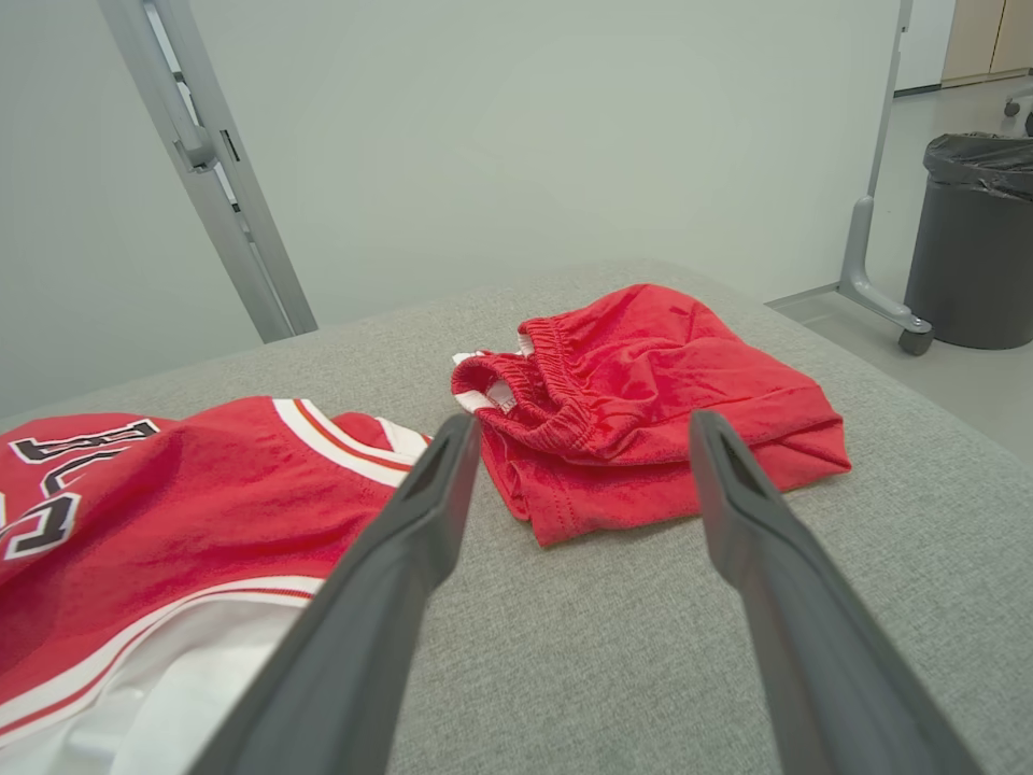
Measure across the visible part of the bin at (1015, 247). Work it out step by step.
True size ≈ 36.7 cm
Edge pixels: (1002, 348), (1031, 138)
Size in pixels = √((1031 − 1002)² + (348 − 138)²) = 212 px
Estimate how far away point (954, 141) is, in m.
0.89
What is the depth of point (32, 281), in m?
0.59
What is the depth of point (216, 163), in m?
0.61
